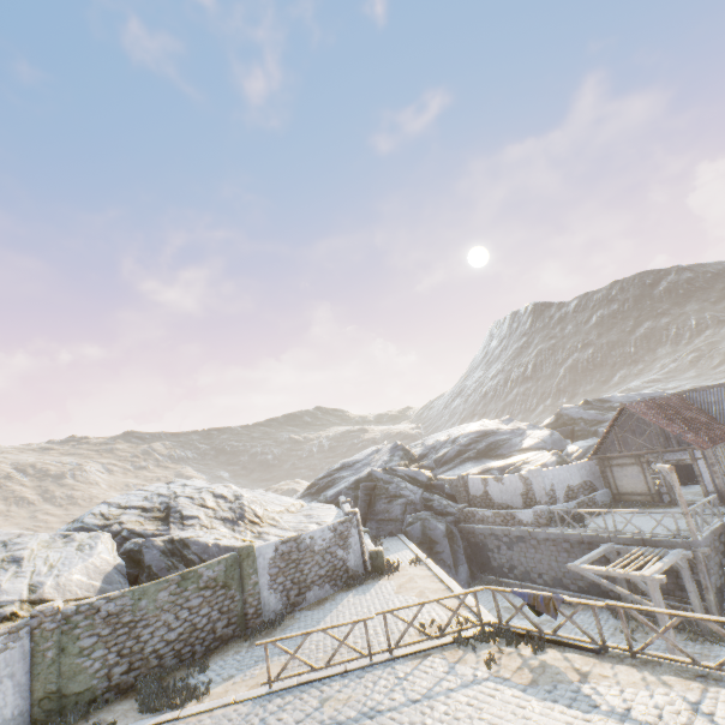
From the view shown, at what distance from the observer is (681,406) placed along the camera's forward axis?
24024mm

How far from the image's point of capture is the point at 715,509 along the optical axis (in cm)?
1873

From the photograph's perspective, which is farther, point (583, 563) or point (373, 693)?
point (583, 563)

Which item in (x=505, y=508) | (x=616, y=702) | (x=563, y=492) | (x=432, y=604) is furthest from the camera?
(x=505, y=508)

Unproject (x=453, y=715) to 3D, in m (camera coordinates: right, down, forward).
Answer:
(1.99, 7.79, 8.19)

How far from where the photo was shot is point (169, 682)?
11.9 m

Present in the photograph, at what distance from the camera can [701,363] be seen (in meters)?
74.4

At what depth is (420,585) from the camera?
16.4 m

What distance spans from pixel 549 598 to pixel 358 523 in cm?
1081

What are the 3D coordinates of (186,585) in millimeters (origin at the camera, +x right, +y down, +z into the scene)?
(-6471, 8291, 14074)

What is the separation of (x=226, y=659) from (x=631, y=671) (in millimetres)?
12171

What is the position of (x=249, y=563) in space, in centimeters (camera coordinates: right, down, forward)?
(-460, 828, 1552)

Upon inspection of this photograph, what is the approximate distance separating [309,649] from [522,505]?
1609 cm

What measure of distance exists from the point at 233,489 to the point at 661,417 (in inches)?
1108

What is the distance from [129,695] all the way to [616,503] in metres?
25.3

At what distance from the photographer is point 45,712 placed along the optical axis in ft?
35.8

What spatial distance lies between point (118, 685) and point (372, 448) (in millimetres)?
29947

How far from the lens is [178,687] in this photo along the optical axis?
450 inches

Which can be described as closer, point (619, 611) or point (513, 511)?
point (619, 611)

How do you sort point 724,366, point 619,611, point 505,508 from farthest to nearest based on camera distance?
point 724,366 → point 505,508 → point 619,611

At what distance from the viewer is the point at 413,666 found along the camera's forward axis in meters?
10.4

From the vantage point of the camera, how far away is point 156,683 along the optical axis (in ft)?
39.4

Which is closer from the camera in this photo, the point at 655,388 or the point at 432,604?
the point at 432,604
